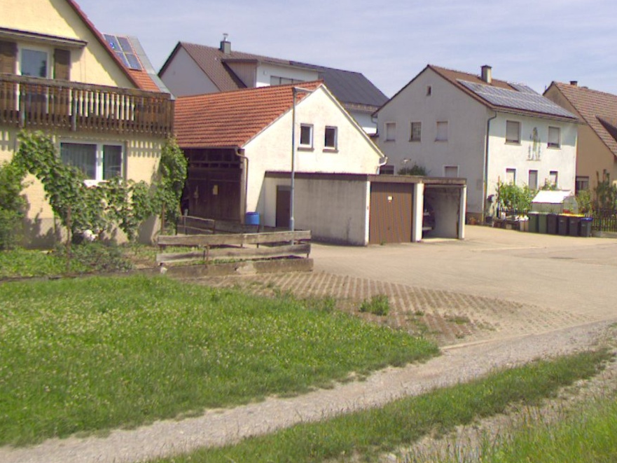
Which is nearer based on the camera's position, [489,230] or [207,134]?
[207,134]

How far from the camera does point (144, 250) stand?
60.0ft

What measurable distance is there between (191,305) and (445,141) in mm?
33681

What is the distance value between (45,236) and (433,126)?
1091 inches

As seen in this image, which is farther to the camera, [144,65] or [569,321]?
[144,65]

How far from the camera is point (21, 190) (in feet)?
63.2

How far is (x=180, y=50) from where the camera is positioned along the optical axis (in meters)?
45.5

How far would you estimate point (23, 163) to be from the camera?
1820cm

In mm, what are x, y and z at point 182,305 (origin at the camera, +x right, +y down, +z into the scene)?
(-1752, 994, 9900)

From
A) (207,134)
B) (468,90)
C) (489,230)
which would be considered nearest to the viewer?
(207,134)

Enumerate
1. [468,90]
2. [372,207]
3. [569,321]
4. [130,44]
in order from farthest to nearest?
1. [130,44]
2. [468,90]
3. [372,207]
4. [569,321]

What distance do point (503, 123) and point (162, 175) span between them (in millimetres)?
24822

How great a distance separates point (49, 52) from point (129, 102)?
2.90m

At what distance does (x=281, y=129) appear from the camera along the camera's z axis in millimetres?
29550

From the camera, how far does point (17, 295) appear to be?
10.9 m

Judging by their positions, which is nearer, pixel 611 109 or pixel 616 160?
pixel 616 160

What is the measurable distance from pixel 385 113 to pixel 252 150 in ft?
60.7

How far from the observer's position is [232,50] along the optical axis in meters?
47.8

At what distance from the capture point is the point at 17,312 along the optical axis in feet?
30.9

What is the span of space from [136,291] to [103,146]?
10638 mm

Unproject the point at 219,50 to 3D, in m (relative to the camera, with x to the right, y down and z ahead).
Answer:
(-5.98, -11.83, 46.81)

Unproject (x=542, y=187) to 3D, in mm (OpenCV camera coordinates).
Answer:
(14294, -2597, 41789)

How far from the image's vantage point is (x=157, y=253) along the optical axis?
16578 mm
